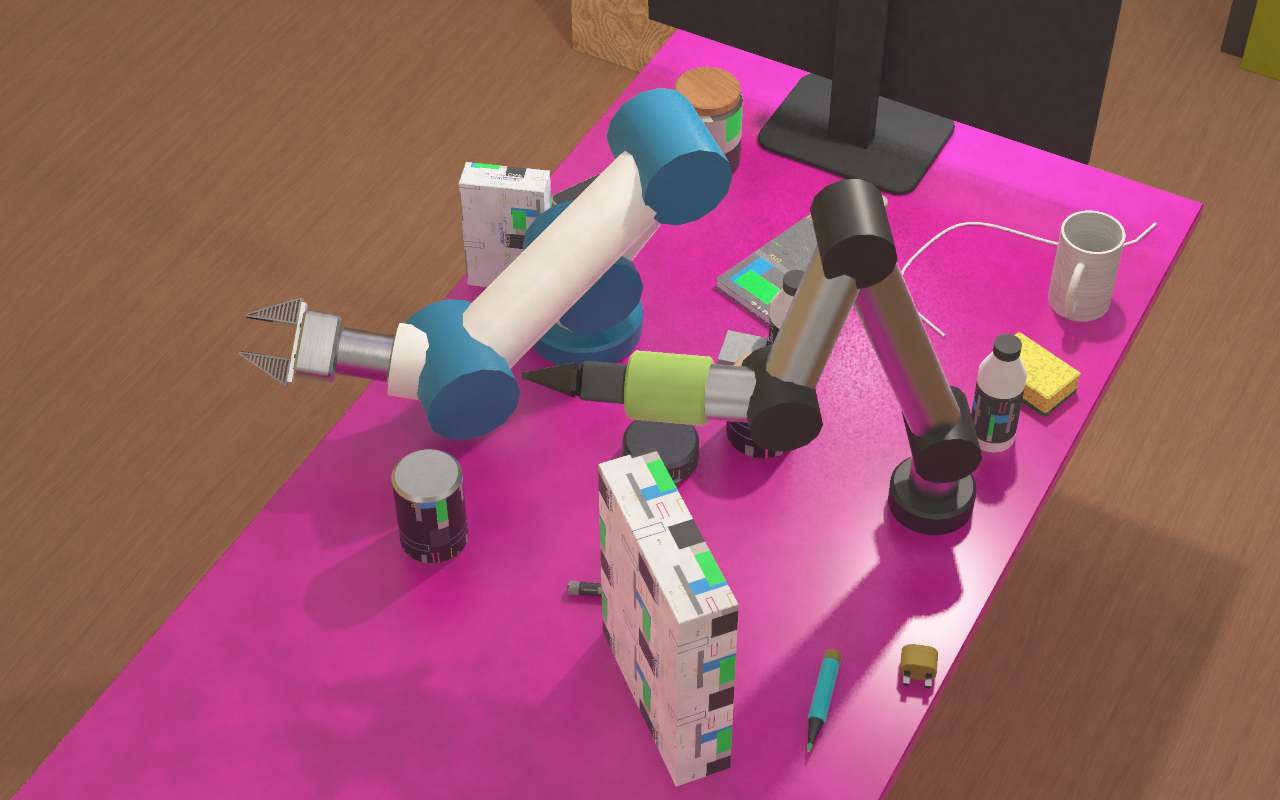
[request] i need the depth for the marker at (823, 694)
[reply] about 6.9 ft
[request] Length of the straight line joining the marker at (823, 694) and the can at (430, 506)?
[reply] about 1.5 ft
[request] What distance is the can at (430, 506) from the camera at?
[reply] about 7.1 ft
[request] How far is the bottle at (999, 394) from where the picture was taken?
[reply] about 7.5 ft
[request] What's the range from the camera to the plug at (918, 663)?
[reply] about 7.0 ft
[request] Compared to the surface at (471, 578), how much farther from the lens is the surface at (721, 81)?
[reply] about 1.2 ft
[request] Estimate the camera's range to the surface at (959, 403).
[reply] about 7.2 ft
